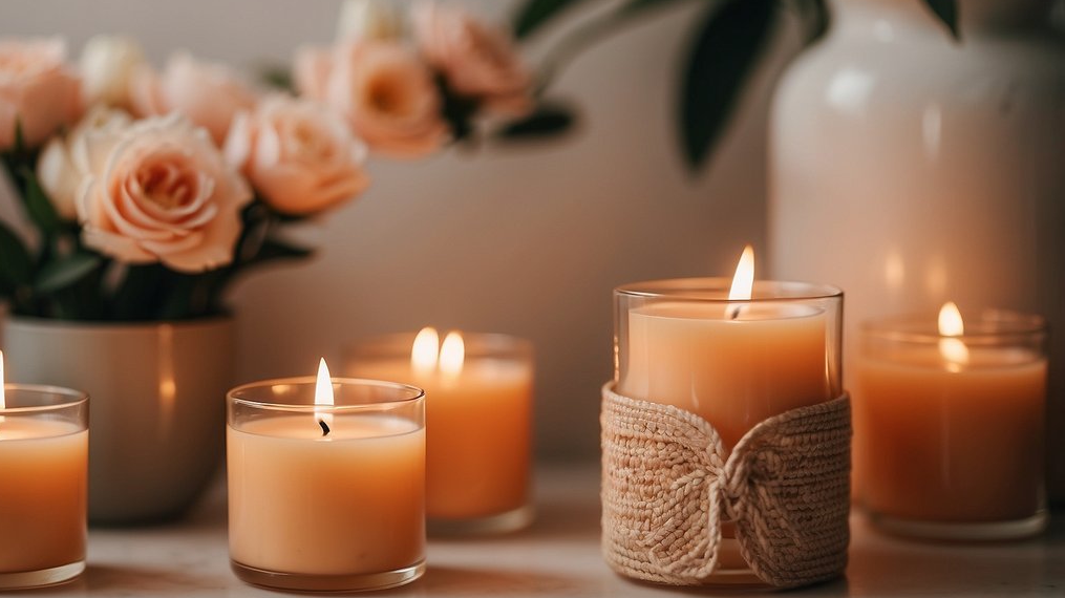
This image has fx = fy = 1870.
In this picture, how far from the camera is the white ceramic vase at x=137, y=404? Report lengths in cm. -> 78 centimetres or so.
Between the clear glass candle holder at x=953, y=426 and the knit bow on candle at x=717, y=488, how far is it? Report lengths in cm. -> roughly 14 centimetres
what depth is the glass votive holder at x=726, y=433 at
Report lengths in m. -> About 0.69 metres.
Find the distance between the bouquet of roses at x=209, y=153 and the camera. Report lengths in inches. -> The depth is 29 inches.
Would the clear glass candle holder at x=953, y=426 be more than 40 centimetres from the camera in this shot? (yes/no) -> yes
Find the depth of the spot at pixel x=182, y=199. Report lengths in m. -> 0.74 metres or so.
